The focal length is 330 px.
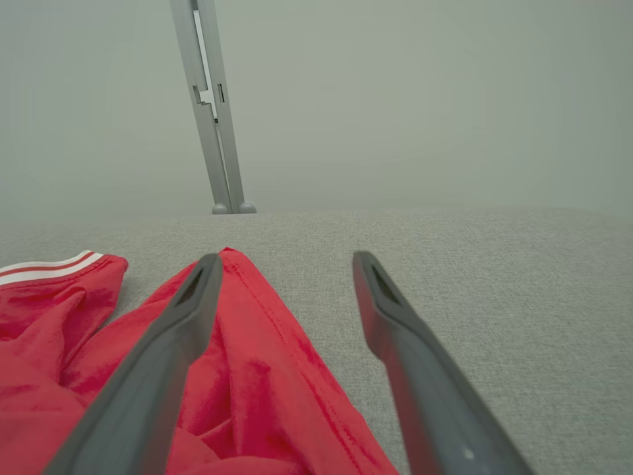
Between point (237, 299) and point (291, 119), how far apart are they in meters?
0.50

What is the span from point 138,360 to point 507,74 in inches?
29.75

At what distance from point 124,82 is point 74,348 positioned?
60.5 centimetres

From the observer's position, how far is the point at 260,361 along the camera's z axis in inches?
6.95

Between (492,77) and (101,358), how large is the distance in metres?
0.74

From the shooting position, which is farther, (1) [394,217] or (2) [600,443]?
(1) [394,217]

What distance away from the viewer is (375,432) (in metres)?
0.18

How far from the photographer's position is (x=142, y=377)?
61 millimetres

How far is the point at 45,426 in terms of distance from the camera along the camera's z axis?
126mm

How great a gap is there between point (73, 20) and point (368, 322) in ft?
2.59

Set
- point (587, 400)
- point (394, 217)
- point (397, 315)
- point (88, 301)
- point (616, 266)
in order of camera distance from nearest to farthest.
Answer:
point (397, 315), point (587, 400), point (88, 301), point (616, 266), point (394, 217)

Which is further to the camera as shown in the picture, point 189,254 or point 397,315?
point 189,254

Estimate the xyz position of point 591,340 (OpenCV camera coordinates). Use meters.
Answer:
(0.185, 0.069, 0.237)

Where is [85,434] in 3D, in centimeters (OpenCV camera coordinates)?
(-3.9, 3.4, 5.0)

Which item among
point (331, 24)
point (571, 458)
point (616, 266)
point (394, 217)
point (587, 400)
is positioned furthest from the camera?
point (331, 24)

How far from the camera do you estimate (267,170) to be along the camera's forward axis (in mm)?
708

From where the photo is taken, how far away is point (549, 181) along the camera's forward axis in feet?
2.41

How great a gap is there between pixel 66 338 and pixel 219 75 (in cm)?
56.3

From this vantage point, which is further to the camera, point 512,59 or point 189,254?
point 512,59

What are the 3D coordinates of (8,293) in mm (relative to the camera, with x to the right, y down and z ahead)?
(-222, 41, 203)

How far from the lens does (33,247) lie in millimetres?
352

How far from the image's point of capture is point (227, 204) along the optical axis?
2.468 ft

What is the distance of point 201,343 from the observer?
84mm
